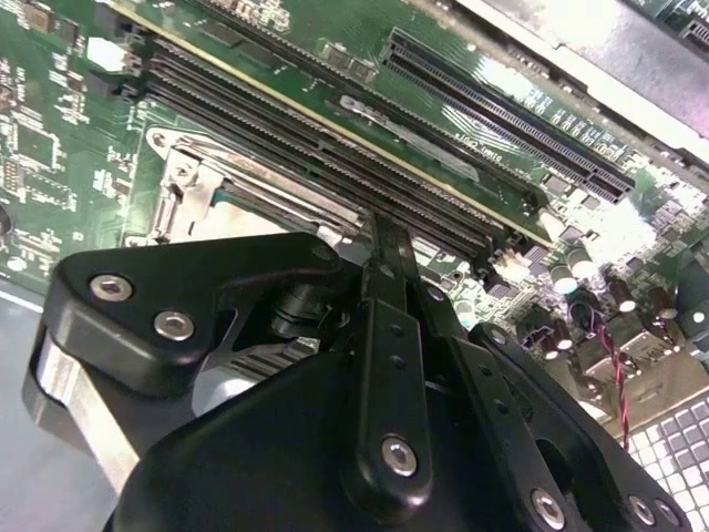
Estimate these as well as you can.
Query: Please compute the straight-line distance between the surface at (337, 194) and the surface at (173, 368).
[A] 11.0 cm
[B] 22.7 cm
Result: [A] 11.0 cm
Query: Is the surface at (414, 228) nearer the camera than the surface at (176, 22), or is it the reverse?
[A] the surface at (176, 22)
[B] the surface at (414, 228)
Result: [A] the surface at (176, 22)
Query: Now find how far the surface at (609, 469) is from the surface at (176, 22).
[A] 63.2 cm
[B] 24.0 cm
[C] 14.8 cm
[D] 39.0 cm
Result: [C] 14.8 cm
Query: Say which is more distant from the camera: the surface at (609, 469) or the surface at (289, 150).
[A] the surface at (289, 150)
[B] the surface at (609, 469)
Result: [A] the surface at (289, 150)
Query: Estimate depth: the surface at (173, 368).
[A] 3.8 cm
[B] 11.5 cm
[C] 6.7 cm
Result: [C] 6.7 cm
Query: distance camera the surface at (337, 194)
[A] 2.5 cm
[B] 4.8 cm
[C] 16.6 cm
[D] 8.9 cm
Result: [C] 16.6 cm
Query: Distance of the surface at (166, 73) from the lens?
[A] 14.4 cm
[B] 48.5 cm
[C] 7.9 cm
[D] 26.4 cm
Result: [A] 14.4 cm
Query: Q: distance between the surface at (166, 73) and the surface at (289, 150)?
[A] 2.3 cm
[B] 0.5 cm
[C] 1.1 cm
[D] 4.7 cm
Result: [D] 4.7 cm
